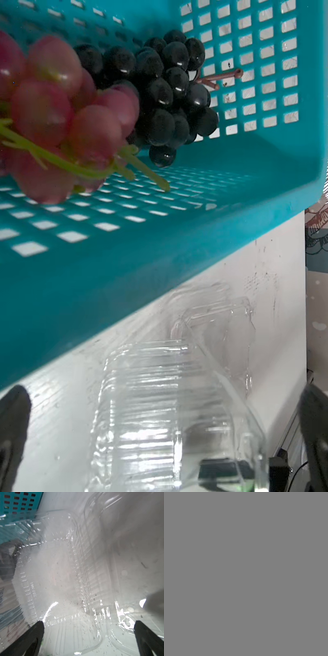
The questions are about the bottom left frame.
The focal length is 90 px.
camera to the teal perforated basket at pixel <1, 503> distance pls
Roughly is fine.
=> ~17 centimeters
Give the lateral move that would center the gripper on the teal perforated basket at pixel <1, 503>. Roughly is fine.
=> left 16 centimeters
